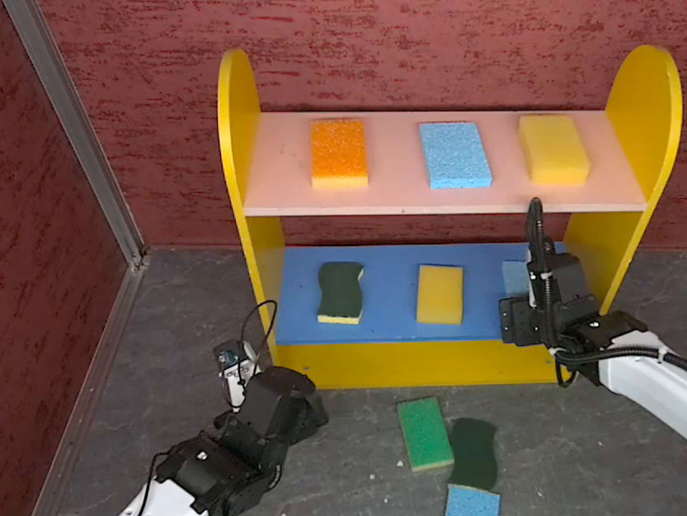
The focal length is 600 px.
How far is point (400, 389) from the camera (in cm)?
103.0
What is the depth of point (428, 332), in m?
0.94
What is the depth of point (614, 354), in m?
0.61
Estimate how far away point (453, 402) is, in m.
1.02
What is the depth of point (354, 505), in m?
0.90
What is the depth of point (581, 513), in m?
0.90
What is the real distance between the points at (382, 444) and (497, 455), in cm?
18.6
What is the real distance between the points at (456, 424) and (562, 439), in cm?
17.6
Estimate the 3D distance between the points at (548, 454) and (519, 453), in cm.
4.7
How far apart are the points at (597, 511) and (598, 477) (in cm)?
5.6
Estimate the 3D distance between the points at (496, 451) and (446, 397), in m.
0.13
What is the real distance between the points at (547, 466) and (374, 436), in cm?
27.9
